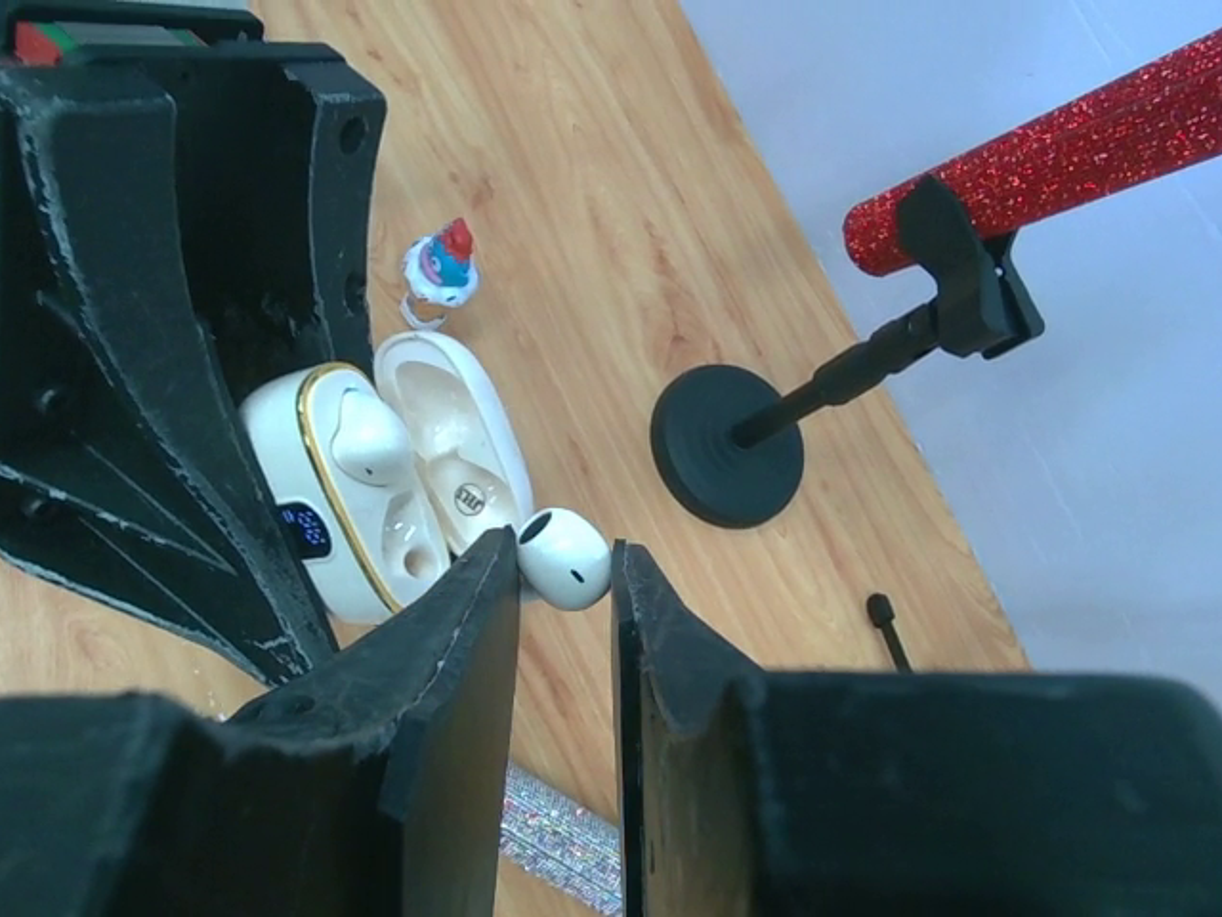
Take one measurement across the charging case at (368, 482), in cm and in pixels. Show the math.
True size: about 4.6 cm
Endpoints: (283, 521), (506, 420)
Size in the image = sqrt((506 - 283)^2 + (521 - 420)^2) = 245 px
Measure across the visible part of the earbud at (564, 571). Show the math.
True size: about 1.7 cm
Endpoints: (564, 509), (564, 608)
Size in the image = 608 - 509 = 99 px
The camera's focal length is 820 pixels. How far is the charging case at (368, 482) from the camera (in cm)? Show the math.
Depth = focal length * true size / size in the image = 820 * 4.6 / 245 = 15.4 cm
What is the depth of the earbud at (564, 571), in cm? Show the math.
Depth = focal length * true size / size in the image = 820 * 1.7 / 99 = 14.1 cm
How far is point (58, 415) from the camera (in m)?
0.150
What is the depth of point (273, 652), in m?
0.162
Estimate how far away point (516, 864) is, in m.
0.395
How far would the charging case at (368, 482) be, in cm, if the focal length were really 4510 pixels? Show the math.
Depth = focal length * true size / size in the image = 4510 * 4.6 / 245 = 84.7 cm
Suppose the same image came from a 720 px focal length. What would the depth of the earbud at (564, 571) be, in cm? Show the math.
Depth = focal length * true size / size in the image = 720 * 1.7 / 99 = 12.4 cm
